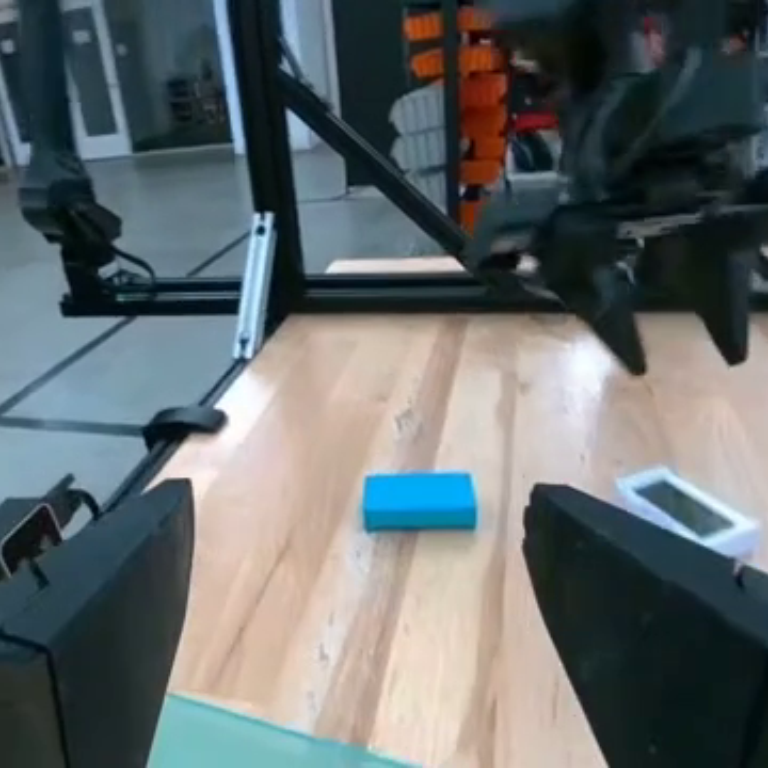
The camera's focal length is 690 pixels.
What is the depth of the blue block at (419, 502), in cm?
37.9
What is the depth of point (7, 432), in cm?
237.8
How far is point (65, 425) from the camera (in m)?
2.38
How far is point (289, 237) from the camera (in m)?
0.68
